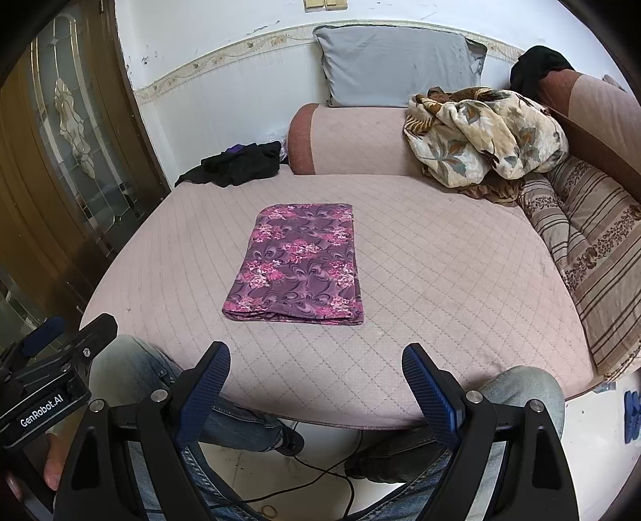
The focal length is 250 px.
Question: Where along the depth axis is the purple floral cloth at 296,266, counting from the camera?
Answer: around 17.2 inches

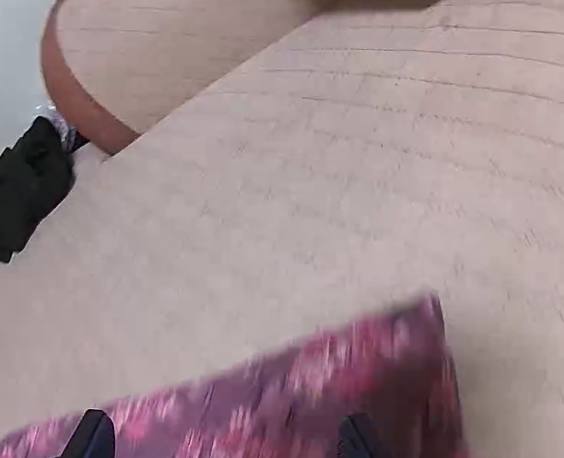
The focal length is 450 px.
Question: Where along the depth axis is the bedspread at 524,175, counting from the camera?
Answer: around 9.8 inches

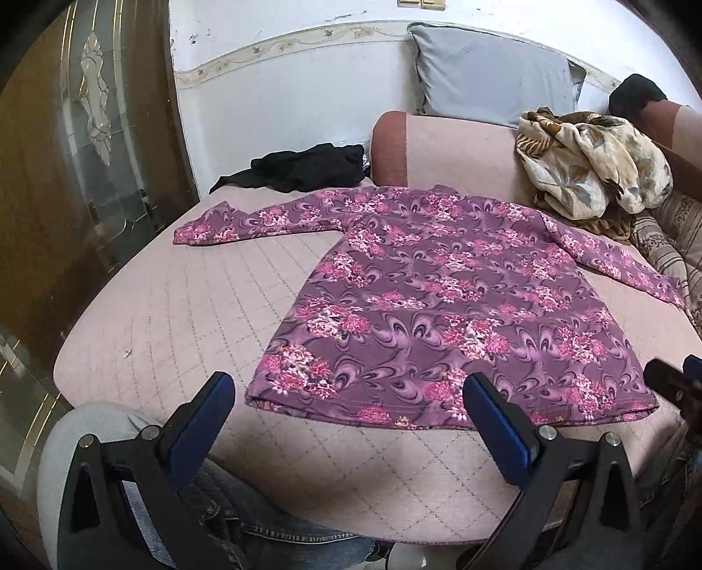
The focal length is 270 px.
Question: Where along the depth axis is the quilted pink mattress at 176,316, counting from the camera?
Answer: around 12.3 inches

